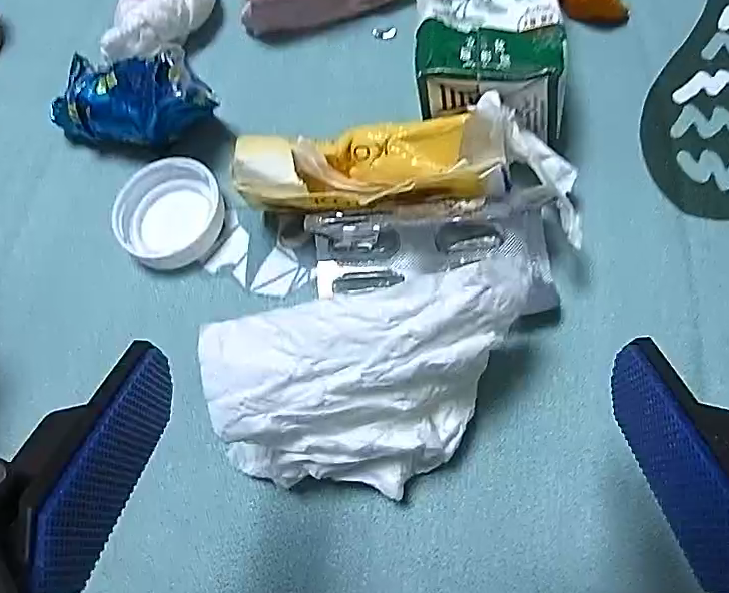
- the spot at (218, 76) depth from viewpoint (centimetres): 24.3
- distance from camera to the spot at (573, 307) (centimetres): 18.5
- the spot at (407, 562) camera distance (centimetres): 16.1
